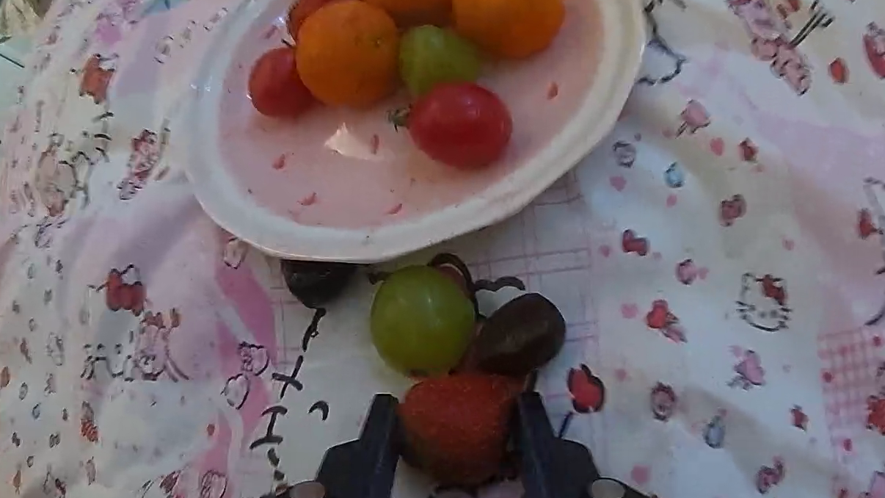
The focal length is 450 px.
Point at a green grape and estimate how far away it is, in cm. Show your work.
Pixel: (420, 318)
Opposite edges: (392, 368), (448, 275)
Size in the image = √((448 − 392)² + (368 − 275)²) = 109 px
Real size ≈ 3.1 cm
Depth = focal length × real size / size in the image = 450 × 3.1 / 109 = 12.8 cm
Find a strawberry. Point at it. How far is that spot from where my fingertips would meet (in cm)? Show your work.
Where the fingertips would meet: pixel (461, 417), depth ≈ 12.9 cm
Strawberry: pixel (457, 429), depth ≈ 11.2 cm
Forward = object depth − fingertip depth = 11.2 − 12.9 = -1.7 cm
Right of the fingertips ≈ -0.1 cm
Down from the fingertips ≈ -0.2 cm
Distance = √(forward² + right² + down²) = √((-1.7)² + (-0.1)² + (-0.2)²) = 1.7 cm
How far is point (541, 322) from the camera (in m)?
0.13
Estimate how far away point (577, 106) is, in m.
0.14
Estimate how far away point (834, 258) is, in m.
0.10
